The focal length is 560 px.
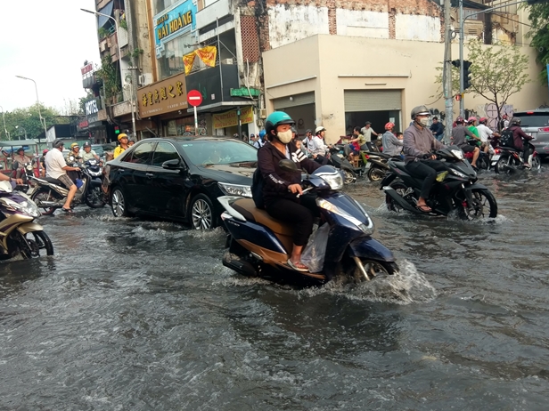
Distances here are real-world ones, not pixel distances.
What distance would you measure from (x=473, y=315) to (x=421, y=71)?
22847mm

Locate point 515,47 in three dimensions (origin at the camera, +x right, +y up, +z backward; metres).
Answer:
(11.93, 7.83, -27.67)

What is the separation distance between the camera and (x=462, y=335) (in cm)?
382

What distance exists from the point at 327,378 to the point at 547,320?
1773 millimetres

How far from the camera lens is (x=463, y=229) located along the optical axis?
7545 millimetres

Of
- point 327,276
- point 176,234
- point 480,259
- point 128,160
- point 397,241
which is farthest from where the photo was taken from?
point 128,160

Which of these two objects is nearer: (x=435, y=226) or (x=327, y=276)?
(x=327, y=276)

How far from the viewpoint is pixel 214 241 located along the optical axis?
772 cm

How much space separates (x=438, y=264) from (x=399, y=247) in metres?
1.00

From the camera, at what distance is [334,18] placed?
2636 cm

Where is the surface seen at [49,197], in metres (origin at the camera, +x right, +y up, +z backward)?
(-5.19, 0.17, -12.99)

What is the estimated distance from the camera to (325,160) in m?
8.52

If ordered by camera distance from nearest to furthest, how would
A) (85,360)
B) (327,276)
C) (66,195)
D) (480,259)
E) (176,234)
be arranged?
1. (85,360)
2. (327,276)
3. (480,259)
4. (176,234)
5. (66,195)

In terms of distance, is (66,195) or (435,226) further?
(66,195)

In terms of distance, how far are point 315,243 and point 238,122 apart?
21.8m

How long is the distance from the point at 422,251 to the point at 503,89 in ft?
72.8

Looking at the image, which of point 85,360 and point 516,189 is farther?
point 516,189

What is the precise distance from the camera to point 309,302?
15.7 ft

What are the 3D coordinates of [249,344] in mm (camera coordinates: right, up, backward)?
(-172, -980, -3955)

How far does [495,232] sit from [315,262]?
3318 mm

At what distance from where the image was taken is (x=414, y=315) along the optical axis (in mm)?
4264

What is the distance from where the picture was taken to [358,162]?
60.9ft

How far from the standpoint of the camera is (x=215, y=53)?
81.8 ft
